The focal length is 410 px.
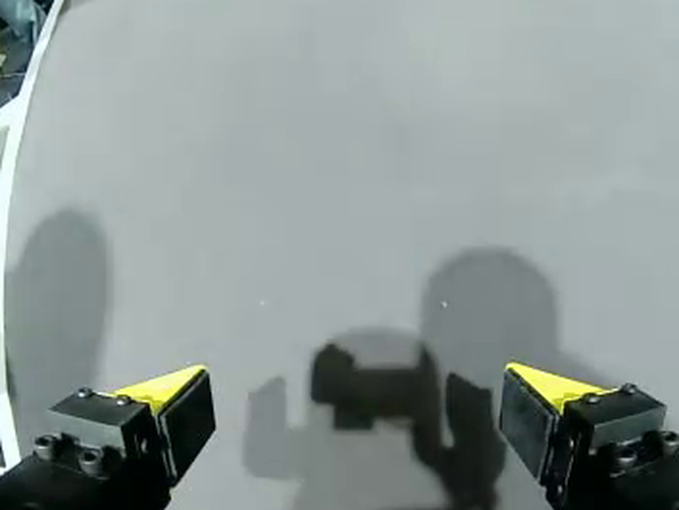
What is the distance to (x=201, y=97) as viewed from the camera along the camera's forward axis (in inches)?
10.55

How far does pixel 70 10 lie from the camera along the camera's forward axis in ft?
1.159

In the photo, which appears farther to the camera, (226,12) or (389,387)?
(226,12)

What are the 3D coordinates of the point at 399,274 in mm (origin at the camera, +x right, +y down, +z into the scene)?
(32, 10, 215)

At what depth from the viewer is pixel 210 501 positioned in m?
0.204

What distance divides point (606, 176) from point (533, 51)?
0.328 feet

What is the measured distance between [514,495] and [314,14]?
343 millimetres

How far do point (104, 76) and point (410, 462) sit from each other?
0.383 metres

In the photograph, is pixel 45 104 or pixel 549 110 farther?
pixel 45 104

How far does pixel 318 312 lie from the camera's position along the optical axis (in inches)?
8.59

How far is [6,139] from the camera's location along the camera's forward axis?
12.78 inches

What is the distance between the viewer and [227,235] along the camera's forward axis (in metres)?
0.238

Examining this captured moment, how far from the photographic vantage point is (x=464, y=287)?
207 mm

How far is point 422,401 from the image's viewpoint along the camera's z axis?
198 mm

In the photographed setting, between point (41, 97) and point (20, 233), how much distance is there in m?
0.153

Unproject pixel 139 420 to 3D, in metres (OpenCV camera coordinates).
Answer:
(-0.040, 0.034, 0.070)

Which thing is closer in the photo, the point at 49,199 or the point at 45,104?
the point at 49,199

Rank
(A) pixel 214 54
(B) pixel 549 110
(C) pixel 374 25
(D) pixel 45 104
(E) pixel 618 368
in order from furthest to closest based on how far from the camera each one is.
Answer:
1. (D) pixel 45 104
2. (A) pixel 214 54
3. (C) pixel 374 25
4. (B) pixel 549 110
5. (E) pixel 618 368

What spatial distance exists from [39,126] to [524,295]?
0.434 m

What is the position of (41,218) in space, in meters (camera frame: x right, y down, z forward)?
(-0.253, -0.026, 0.277)

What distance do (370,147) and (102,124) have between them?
0.738ft

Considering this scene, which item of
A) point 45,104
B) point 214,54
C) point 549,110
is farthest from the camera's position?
point 45,104

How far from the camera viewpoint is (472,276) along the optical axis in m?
0.207
